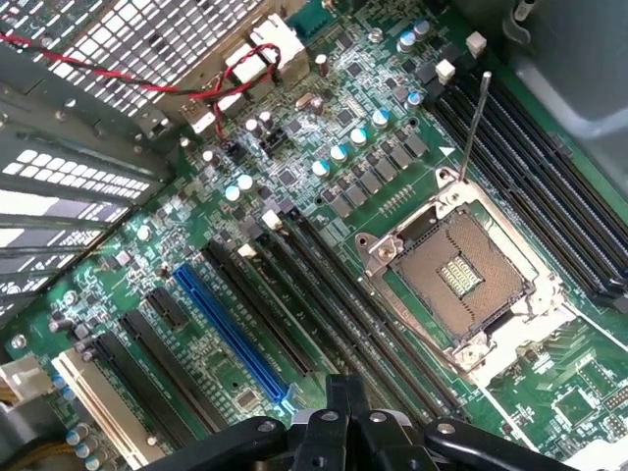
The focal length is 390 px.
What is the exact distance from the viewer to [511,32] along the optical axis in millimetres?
188

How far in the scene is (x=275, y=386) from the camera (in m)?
0.206

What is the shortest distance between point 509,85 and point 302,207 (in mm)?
130

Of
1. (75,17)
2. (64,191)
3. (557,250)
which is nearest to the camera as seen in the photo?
(75,17)

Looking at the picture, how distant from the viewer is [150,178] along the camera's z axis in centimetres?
20.2

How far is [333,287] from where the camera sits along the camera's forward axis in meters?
0.209

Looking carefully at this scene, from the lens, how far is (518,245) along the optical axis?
0.205 meters

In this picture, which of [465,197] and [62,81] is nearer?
[62,81]

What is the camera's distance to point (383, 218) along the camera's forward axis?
212 mm

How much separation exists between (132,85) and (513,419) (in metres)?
0.252

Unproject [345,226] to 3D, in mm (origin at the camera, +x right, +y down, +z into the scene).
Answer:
(18, -8, 213)

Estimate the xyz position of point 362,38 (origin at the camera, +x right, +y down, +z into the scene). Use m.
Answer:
(0.027, -0.112, 0.213)

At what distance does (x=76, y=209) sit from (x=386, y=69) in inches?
6.87

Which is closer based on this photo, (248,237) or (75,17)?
(75,17)

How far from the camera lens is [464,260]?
20.8 centimetres

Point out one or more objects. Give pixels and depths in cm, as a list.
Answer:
- bare processor socket (461, 280): 20.8 cm

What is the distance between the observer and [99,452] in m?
0.219

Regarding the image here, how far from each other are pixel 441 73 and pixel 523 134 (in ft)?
0.191
